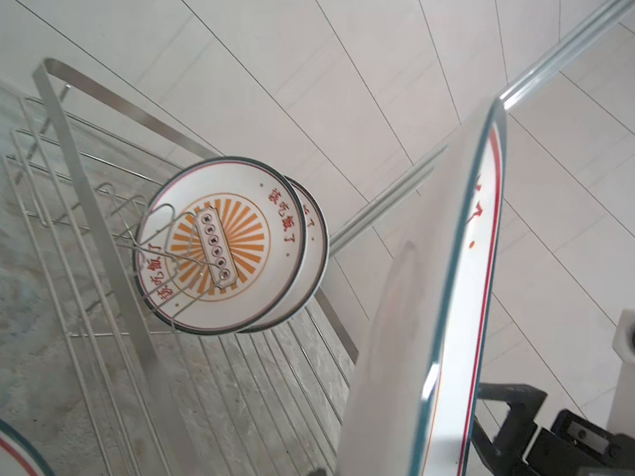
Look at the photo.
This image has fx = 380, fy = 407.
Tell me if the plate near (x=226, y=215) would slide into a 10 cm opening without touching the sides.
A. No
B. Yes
A
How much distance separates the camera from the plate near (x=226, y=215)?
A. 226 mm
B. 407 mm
B
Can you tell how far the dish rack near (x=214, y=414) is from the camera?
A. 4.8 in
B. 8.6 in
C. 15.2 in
C
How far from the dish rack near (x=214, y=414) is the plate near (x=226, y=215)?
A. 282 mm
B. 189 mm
B
